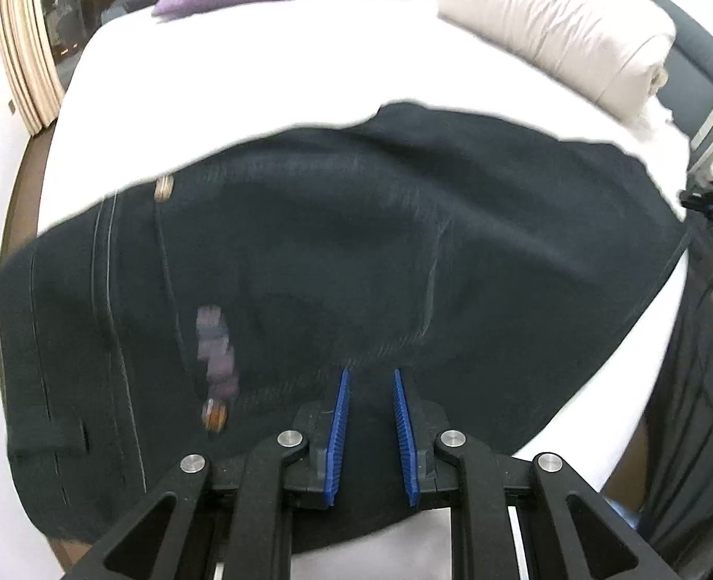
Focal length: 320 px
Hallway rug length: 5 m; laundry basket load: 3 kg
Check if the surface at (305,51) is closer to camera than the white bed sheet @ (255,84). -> No.
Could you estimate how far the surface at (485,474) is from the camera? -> 59 millimetres.
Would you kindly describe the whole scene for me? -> A dark piece of clothing with visible seams and a pocket is spread over a white-covered bed, with a rolled cream-coloured bundle and part of a purple cushion towards the back. Two black gripper fingers with blue pads reach in from the bottom of the view. A beige curtain hangs at the upper left, and more dark fabric hangs at the right.
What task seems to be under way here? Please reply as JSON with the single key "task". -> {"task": "handling or folding a dark garment laid out on a bed"}
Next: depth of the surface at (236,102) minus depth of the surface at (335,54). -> -90 millimetres.
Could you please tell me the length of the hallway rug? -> 5 m
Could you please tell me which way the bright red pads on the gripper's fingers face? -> The pads are blue, and face each other.
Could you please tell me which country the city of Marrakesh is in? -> Marrakesh is in Morocco.
